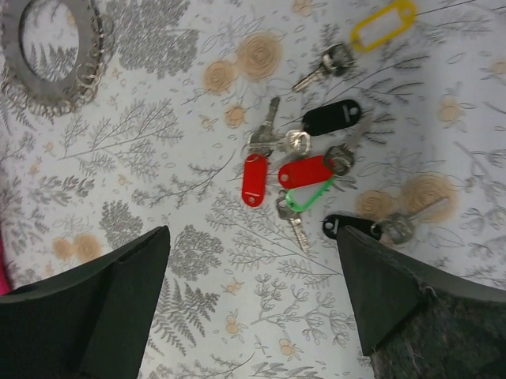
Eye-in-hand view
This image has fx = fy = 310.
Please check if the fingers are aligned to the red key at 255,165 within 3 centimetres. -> No
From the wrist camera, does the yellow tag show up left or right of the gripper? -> The yellow tag? right.
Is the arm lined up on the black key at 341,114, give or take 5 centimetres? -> No
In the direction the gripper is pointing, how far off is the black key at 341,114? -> 12.7 centimetres or so.
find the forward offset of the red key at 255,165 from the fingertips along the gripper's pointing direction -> About 11.4 centimetres, forward only.
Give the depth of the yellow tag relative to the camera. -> Around 22.9 centimetres.
